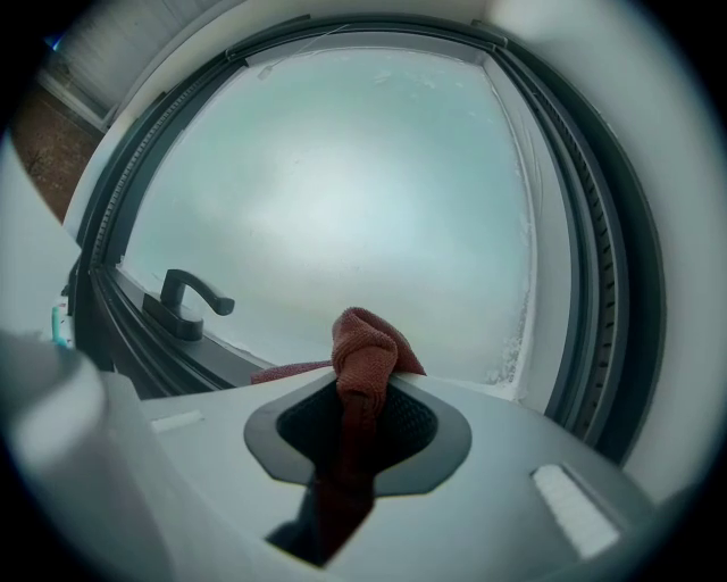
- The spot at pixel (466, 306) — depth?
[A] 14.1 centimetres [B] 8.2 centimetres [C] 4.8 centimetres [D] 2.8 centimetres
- A
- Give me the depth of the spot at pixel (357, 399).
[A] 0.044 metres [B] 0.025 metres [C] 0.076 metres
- C
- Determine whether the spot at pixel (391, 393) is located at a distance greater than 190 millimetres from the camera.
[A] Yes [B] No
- B
